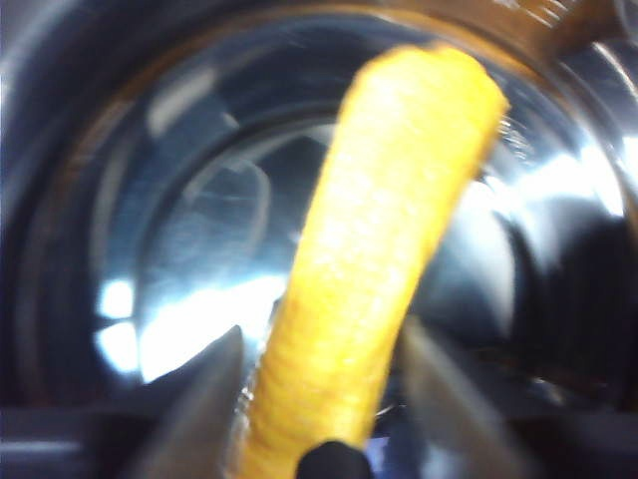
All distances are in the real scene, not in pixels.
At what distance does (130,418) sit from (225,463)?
5.3cm

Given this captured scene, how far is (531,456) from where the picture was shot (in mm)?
72

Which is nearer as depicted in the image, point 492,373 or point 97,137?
point 492,373

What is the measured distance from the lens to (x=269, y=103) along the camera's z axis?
0.16 metres

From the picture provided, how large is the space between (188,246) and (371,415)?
97 millimetres

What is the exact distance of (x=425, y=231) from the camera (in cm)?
10.8

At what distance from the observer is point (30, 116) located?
0.12m

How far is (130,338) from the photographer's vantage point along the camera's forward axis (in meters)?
0.16

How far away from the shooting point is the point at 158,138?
151 millimetres

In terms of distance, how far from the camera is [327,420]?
10.5 cm

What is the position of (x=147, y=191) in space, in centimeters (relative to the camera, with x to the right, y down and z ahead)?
(-6.3, -1.7, 15.9)

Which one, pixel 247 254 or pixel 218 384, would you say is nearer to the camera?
pixel 218 384

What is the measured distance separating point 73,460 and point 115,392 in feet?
0.36

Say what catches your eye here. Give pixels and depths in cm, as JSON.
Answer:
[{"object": "corn", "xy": [379, 259], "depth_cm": 10.6}]

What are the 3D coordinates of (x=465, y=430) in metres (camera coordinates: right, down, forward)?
(0.029, 0.040, 0.094)

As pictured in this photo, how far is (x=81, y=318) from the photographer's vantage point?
0.15 meters

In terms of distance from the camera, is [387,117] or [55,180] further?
[55,180]

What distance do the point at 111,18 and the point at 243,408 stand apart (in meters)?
0.11
